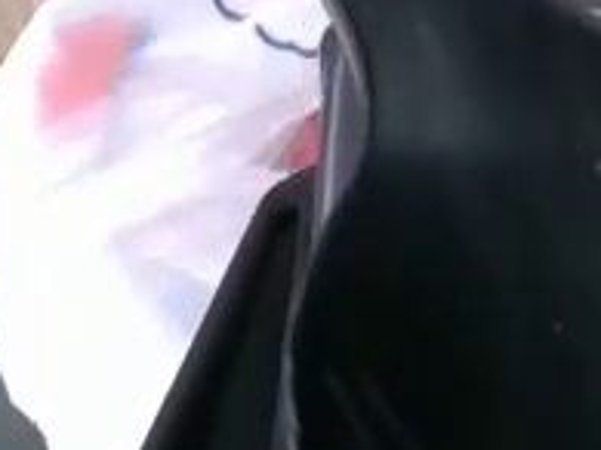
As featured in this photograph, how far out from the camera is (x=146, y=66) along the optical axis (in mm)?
209

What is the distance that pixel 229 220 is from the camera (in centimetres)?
22.6

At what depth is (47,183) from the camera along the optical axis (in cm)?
19.7

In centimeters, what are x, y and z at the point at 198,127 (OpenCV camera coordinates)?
(-2.1, -2.0, 21.7)

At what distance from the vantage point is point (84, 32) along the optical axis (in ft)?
0.66

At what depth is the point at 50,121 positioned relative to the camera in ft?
0.65

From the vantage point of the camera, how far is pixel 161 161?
0.699 ft

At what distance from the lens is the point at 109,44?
20.4 cm

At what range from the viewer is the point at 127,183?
0.21 m

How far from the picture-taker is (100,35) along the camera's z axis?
0.20 meters

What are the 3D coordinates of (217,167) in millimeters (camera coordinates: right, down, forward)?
(-17, -12, 222)
